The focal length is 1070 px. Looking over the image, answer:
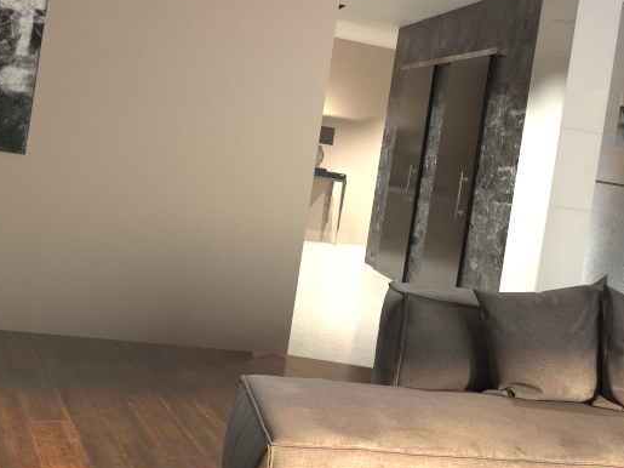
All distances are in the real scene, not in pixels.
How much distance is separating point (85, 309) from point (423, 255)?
13.4 feet

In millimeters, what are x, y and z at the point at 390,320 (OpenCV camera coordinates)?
(255, 280, 3465)

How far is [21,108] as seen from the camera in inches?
212

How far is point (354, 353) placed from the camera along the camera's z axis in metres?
6.01

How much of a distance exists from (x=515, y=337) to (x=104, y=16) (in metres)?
3.05

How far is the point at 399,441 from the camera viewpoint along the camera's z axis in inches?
106

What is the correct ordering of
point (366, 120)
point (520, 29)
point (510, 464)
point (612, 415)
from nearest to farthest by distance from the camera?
point (510, 464)
point (612, 415)
point (520, 29)
point (366, 120)

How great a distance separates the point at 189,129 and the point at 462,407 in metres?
2.93

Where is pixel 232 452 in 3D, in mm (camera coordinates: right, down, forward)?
(-209, 588, 2978)

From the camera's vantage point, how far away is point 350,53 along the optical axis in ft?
43.1

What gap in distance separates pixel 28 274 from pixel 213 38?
4.81ft

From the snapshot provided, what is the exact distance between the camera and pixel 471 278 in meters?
7.90

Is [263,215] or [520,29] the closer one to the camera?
[263,215]

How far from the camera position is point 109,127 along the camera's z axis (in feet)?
18.0

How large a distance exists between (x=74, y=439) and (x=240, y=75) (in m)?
2.34

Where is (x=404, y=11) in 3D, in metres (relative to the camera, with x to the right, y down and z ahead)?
(0.85, -2.08, 9.89)

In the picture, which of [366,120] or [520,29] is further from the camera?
[366,120]

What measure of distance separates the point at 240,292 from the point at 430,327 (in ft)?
7.85

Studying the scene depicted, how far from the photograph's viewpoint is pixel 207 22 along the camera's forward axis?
18.0ft

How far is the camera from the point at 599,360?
3.31 m

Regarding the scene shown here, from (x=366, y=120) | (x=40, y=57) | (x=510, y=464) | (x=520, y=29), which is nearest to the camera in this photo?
(x=510, y=464)

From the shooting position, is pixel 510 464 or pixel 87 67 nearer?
pixel 510 464

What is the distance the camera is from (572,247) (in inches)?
266
